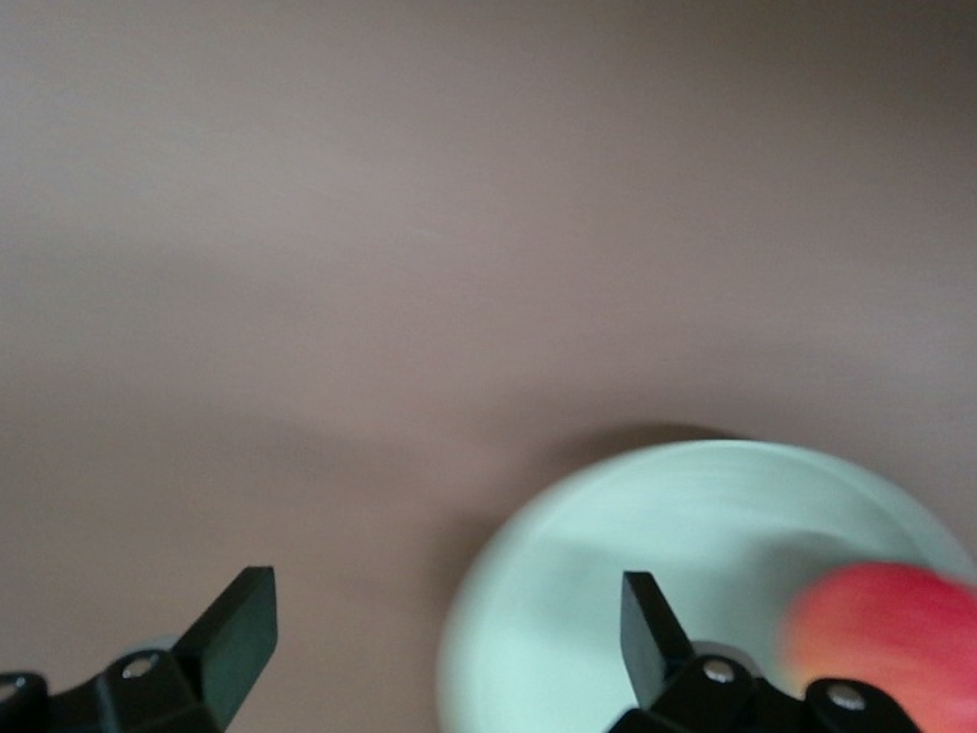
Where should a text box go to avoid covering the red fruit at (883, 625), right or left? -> left
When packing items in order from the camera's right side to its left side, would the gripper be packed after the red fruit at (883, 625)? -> yes
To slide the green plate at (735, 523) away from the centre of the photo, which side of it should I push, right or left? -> left
